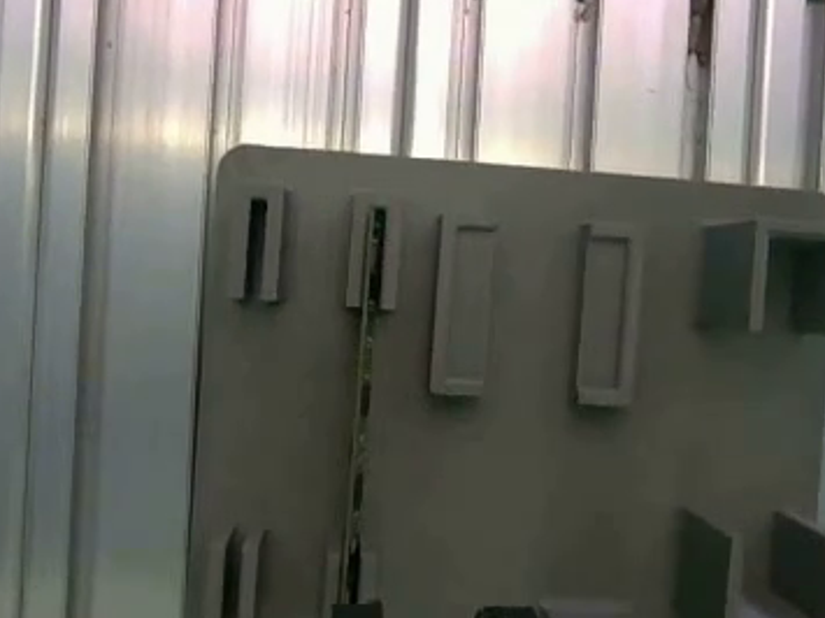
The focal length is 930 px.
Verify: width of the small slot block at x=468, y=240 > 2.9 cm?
no
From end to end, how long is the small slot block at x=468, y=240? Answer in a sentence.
Tip to tip, the small slot block at x=468, y=240 measures about 6 cm.
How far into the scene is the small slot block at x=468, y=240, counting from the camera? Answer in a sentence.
The small slot block at x=468, y=240 sits 29 cm from the camera.
